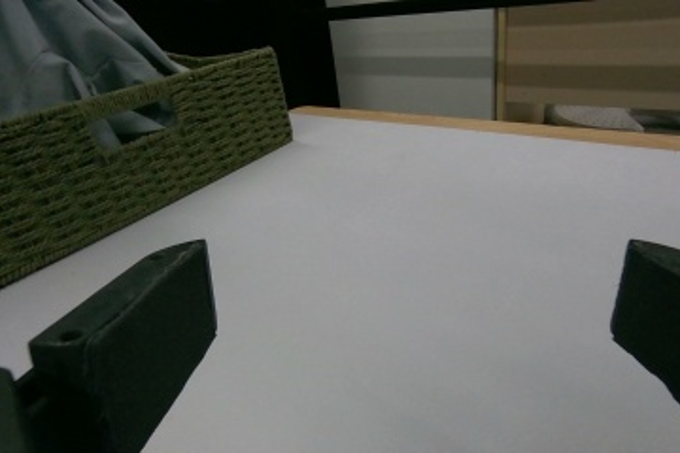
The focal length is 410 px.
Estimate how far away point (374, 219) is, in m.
0.35
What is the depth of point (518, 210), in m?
0.33
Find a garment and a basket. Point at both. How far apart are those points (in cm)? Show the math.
Garment: at (65, 51), depth ~ 37.2 cm
Basket: at (65, 189), depth ~ 35.5 cm
Difference in the image plane ~ 12.8 cm
Depth difference = 37.2 - 35.5 = 1.7 cm
Distance = sqrt(difference in the image plane**2 + depth difference**2) = sqrt(12.8**2 + 1.7**2) = 12.9 cm
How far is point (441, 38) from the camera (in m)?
1.54
